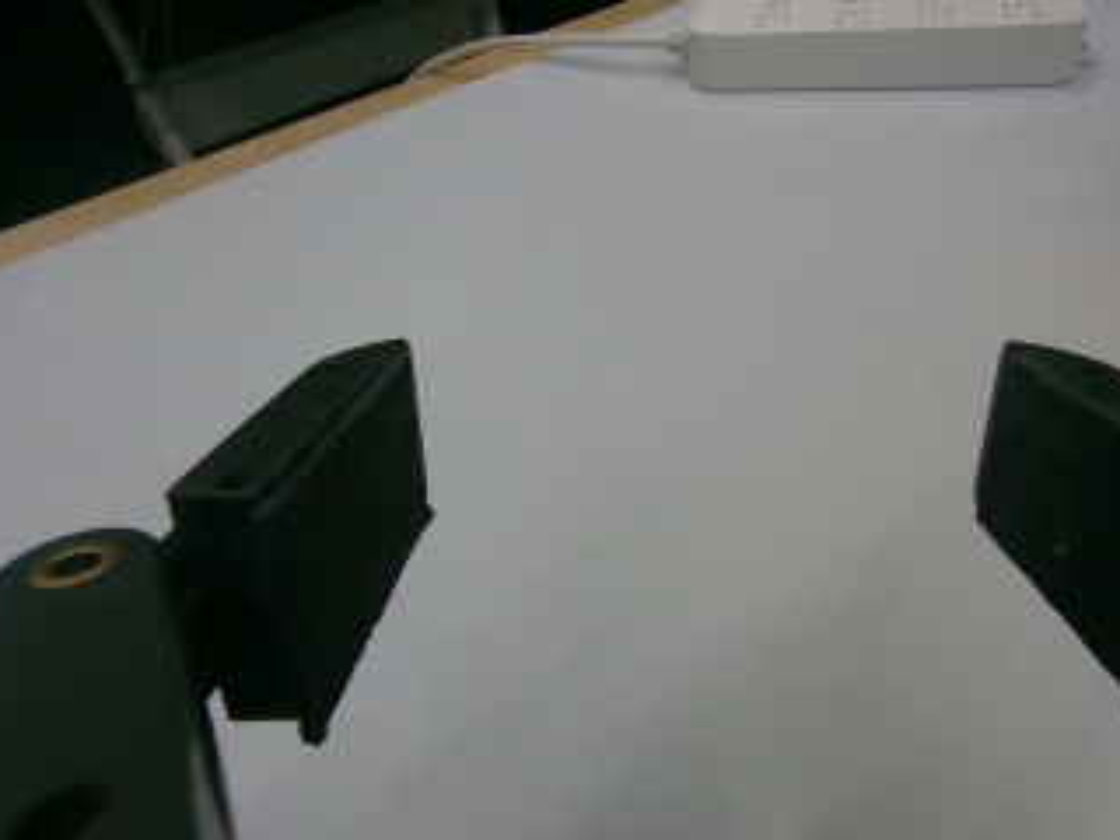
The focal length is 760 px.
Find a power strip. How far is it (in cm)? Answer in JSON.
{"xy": [768, 43], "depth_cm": 40.4}
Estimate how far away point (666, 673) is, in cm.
18.2
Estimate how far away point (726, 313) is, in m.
0.28
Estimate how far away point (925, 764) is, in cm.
16.1
